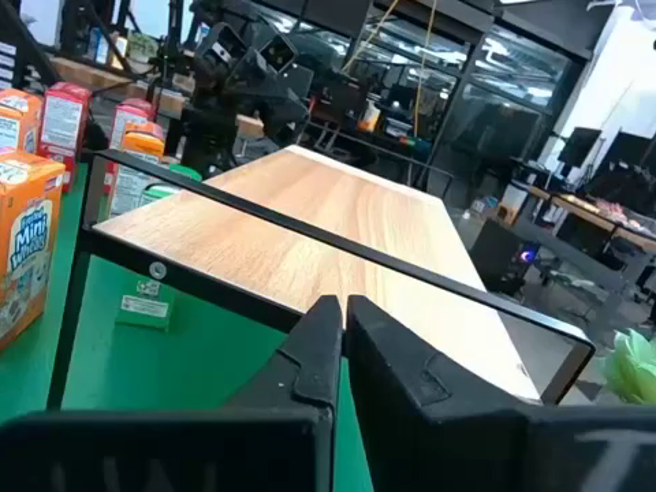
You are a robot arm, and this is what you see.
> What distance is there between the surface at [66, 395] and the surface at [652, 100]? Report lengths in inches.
It's about 199.6in.
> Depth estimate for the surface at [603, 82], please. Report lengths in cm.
419.4cm or so.
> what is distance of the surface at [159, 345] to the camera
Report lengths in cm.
Approximately 32.1cm.
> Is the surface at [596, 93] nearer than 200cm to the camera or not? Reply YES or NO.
NO
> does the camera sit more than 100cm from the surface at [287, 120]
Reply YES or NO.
NO
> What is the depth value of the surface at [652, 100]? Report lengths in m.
Close to 4.059m.
